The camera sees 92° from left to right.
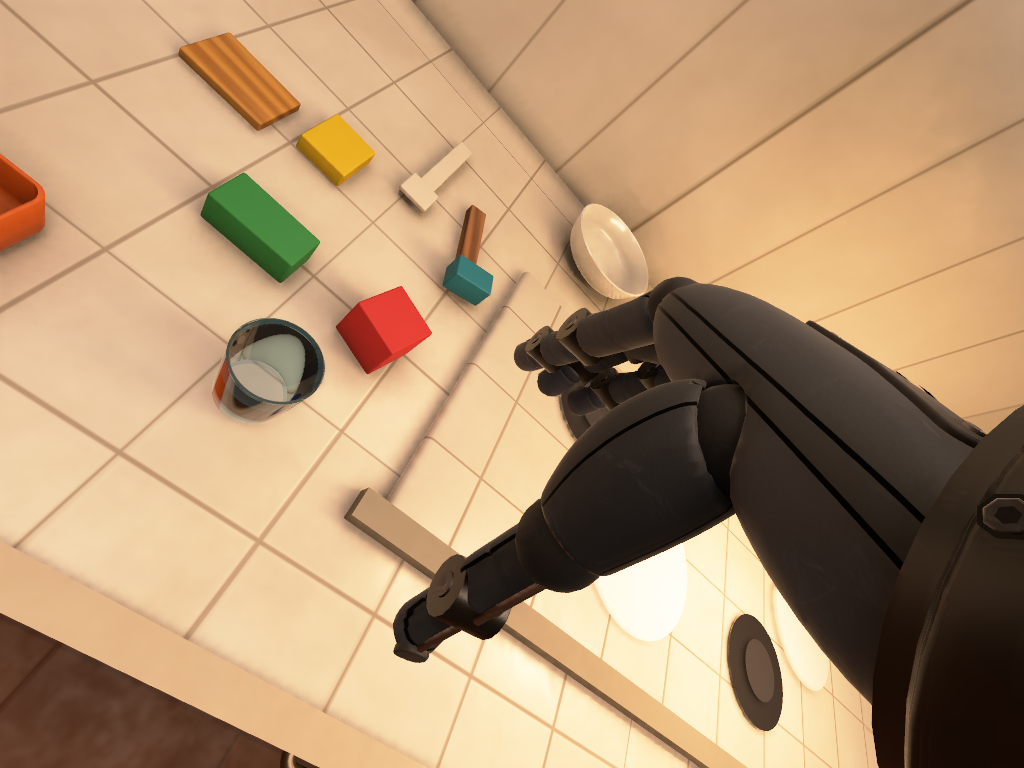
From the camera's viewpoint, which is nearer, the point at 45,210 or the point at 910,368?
the point at 45,210

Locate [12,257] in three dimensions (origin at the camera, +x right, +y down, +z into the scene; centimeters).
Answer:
(-30.4, -7.7, 30.0)

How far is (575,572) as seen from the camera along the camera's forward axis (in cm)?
9.1

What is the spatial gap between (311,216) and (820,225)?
0.675m

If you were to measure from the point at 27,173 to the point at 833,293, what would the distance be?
924 mm

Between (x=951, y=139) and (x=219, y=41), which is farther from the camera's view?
(x=951, y=139)

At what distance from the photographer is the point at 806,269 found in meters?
0.751

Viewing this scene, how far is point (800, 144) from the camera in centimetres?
64.4

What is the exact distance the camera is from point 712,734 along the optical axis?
1.774 feet

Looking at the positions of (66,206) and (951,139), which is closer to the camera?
(66,206)

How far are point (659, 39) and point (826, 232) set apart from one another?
35.2 centimetres

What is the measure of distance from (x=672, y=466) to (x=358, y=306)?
361 millimetres

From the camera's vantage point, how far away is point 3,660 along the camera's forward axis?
2.780 feet

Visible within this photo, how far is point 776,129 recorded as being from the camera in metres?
0.641

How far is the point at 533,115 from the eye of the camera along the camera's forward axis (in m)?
0.731

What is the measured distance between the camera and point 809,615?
0.198 feet

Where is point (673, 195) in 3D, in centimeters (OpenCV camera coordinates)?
(24.3, -28.4, 74.2)

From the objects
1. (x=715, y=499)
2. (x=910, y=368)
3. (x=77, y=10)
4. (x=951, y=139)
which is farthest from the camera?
(x=910, y=368)

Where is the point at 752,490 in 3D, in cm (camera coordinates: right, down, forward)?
(3.3, 1.4, 6.7)

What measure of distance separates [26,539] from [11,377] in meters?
0.092

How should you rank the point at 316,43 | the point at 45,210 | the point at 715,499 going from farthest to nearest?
1. the point at 316,43
2. the point at 45,210
3. the point at 715,499

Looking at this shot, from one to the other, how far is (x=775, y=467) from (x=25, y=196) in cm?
42.4

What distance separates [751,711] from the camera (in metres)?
0.595
